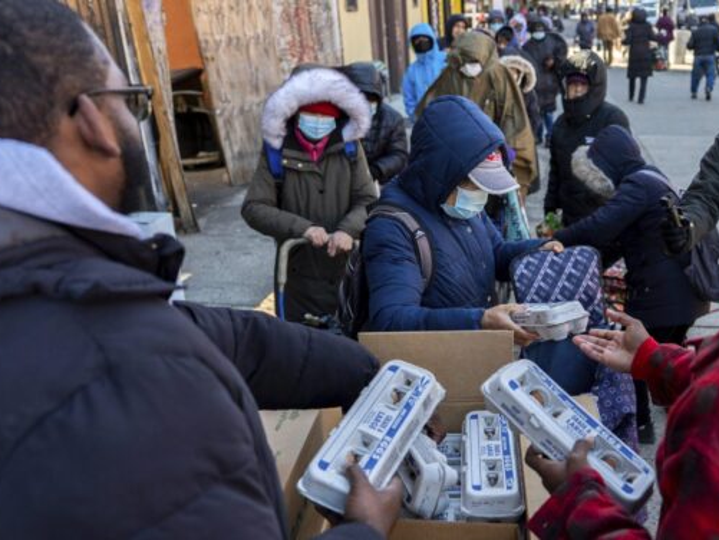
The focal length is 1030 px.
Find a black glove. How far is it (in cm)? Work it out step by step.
Location: (676, 231)
Endpoints: (672, 207), (680, 253)
Apparent span = √((680 − 672)² + (253 − 207)²) = 47 px
Real span ≈ 14.6 cm
Depth = focal length × real span / apparent span = 1030 × 14.6 / 47 = 320.0 cm
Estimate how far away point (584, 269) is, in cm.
288.6
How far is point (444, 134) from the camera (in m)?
2.828
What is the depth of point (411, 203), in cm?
285.8
